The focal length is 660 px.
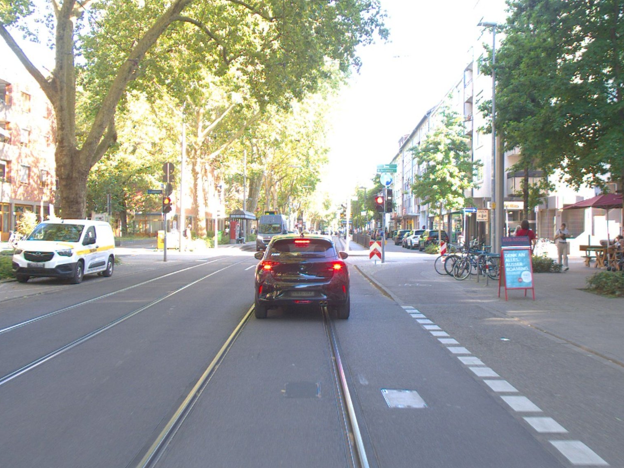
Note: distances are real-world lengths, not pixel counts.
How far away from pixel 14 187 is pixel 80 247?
132 ft

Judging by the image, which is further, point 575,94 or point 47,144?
point 47,144

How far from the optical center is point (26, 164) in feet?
189

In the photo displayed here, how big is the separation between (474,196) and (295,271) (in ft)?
147

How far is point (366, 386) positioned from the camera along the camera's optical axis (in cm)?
667

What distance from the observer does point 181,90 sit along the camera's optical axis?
31.4 metres

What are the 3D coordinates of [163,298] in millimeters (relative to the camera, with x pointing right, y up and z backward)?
(-3394, -1416, -15247)

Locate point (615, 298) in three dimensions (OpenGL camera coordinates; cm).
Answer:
(671, -136, -1449)

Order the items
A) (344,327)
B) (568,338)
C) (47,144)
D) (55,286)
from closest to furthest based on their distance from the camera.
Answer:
(568,338) → (344,327) → (55,286) → (47,144)

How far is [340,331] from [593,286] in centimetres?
928

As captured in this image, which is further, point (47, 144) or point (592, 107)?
point (47, 144)

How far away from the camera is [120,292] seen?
54.8 ft

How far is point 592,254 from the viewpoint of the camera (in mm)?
32047

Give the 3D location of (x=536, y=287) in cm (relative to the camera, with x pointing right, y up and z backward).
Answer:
(581, -132, -1703)

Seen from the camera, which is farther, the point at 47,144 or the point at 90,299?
the point at 47,144

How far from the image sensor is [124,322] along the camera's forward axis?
11.1 metres

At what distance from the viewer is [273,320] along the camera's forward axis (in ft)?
37.2

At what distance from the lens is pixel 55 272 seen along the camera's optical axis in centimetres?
1881

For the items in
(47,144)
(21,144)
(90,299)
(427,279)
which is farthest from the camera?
(47,144)

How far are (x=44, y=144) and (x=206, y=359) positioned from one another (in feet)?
194

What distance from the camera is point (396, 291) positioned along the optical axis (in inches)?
648

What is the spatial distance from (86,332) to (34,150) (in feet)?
177

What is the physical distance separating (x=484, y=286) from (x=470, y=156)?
1504 inches
